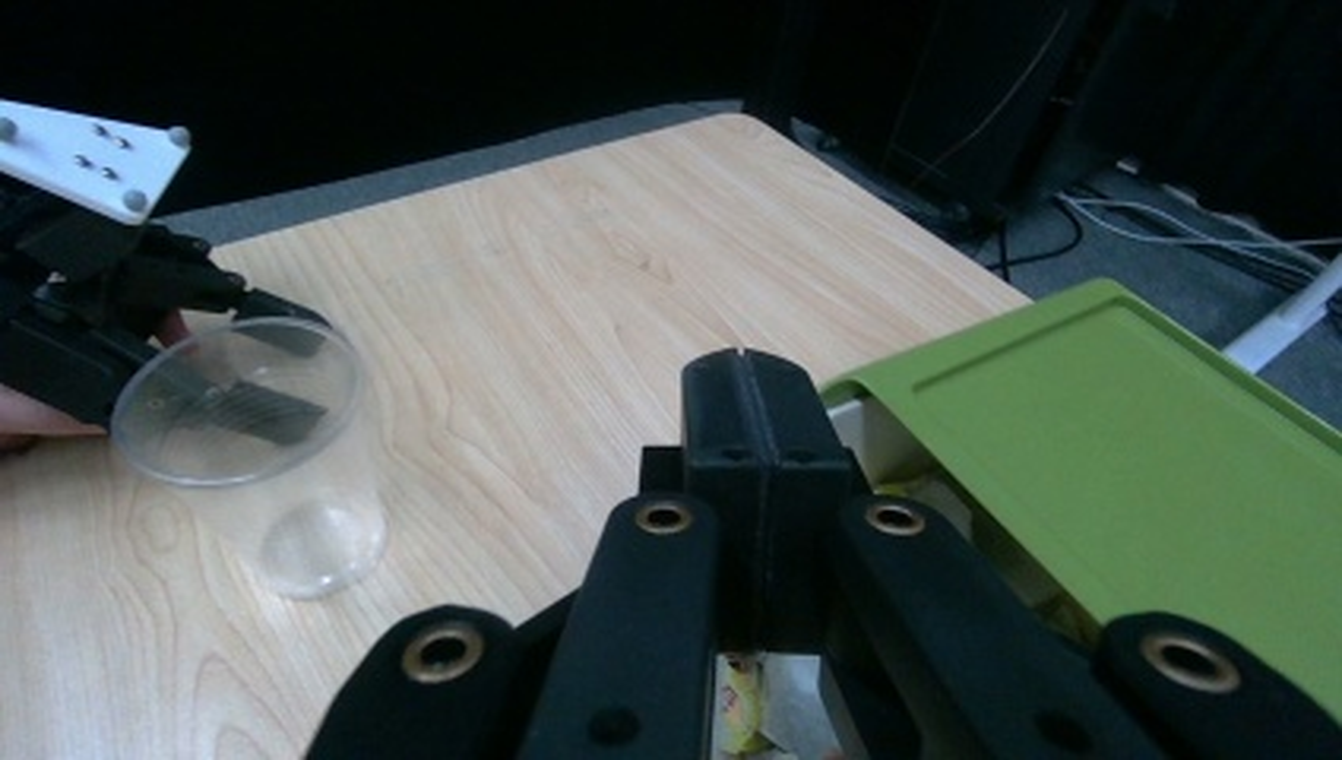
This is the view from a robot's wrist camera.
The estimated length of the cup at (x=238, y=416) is 98 millimetres.
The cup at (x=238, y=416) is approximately 67 millimetres in width.
